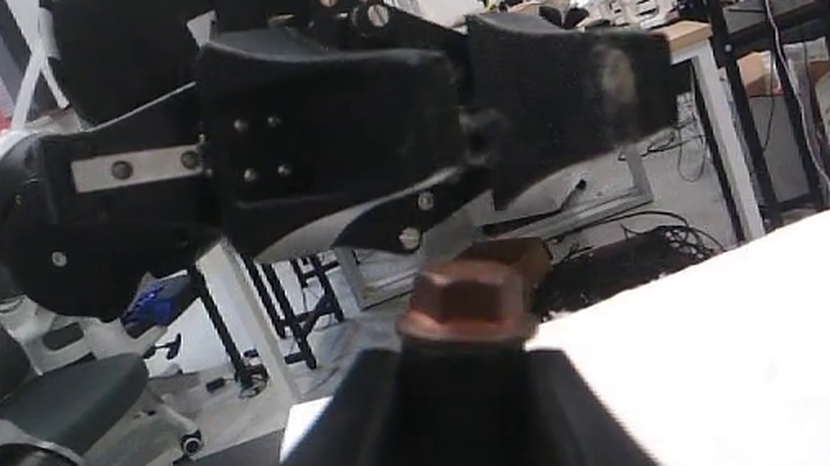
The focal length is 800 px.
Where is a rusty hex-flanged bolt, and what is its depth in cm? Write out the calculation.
Position in the image: (468, 302)
Opposite edges: (410, 302), (524, 302)
Size in the image = 524 - 410 = 114 px
Physical size: about 1.6 cm
Distance = focal length * physical size / size in the image = 800 * 1.6 / 114 = 11.2 cm
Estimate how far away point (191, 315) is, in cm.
276.5
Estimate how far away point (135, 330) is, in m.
2.345
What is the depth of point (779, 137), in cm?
228.0
